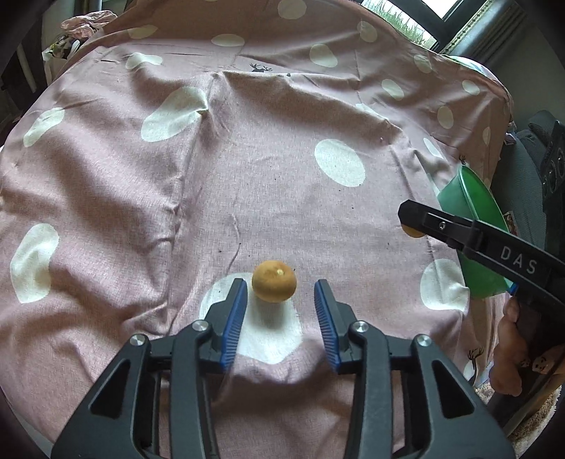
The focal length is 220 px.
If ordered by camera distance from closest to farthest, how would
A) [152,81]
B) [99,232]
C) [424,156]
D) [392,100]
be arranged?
[99,232]
[152,81]
[424,156]
[392,100]

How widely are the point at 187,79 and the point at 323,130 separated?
16.8 centimetres

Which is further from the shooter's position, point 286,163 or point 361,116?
point 361,116

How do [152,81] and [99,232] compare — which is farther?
[152,81]

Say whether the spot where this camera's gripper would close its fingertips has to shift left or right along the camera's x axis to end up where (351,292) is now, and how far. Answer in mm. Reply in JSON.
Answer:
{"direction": "right", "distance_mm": 55}

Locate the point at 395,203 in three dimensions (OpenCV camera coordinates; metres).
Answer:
(0.131, -0.032, 0.228)

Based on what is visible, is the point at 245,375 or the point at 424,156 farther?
the point at 424,156

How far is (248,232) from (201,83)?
152 millimetres

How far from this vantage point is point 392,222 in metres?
0.21

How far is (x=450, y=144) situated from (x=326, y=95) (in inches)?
18.49

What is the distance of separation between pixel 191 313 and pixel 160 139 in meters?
0.13

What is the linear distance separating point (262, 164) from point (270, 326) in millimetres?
137

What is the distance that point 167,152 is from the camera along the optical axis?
0.13 meters

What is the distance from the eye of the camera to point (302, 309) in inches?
5.70

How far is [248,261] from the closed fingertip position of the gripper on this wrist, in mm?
32

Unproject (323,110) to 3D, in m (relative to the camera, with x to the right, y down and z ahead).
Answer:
(0.050, -0.151, 0.238)

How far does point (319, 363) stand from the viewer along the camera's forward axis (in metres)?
0.10

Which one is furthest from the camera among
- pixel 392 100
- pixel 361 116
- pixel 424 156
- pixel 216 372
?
pixel 392 100

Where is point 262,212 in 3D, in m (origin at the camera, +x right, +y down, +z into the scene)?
(-0.016, -0.014, 0.169)

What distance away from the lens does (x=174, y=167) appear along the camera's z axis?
0.405ft

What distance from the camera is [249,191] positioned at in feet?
0.57

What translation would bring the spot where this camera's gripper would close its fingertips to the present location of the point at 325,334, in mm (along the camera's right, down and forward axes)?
(19, 12, -43)

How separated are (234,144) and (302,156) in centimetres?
7.0

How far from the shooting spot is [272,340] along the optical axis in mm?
120

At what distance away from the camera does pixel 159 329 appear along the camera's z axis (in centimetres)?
8.3

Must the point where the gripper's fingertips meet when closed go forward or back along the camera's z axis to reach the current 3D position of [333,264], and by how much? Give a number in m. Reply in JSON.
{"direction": "forward", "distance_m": 0.039}

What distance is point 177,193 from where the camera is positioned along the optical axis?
4.61 inches
